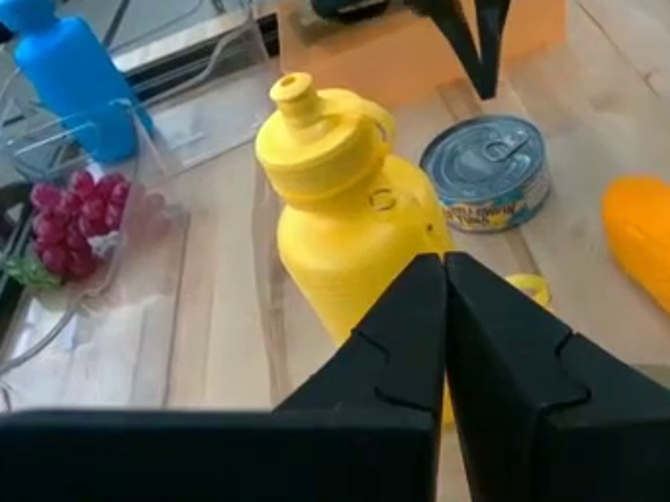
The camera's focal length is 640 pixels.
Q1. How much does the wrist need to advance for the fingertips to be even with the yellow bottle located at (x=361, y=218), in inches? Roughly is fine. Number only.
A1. 5

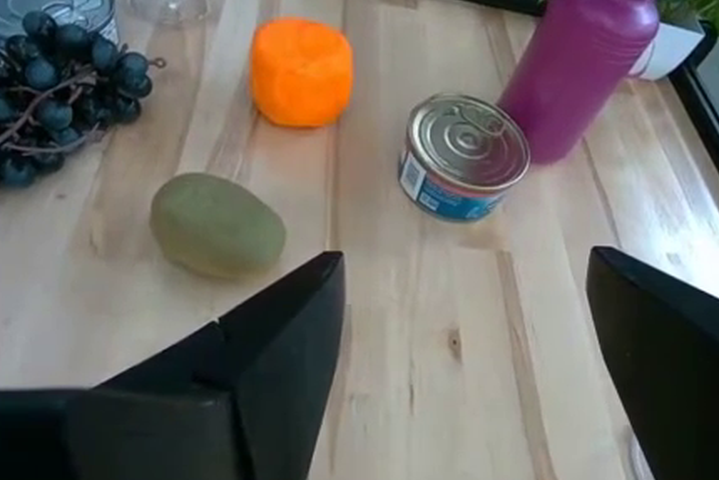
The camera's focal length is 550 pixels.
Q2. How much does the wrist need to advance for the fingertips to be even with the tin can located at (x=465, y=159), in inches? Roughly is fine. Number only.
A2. 10

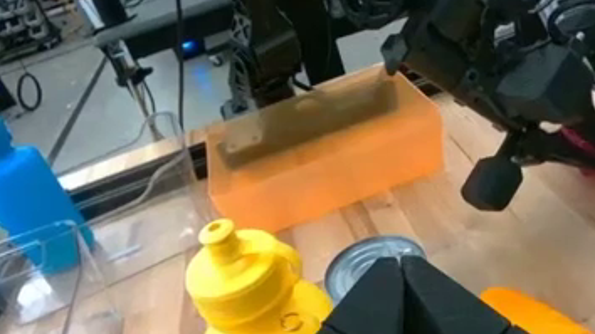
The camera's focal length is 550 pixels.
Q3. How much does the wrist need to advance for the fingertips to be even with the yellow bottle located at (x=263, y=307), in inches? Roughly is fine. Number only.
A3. 5

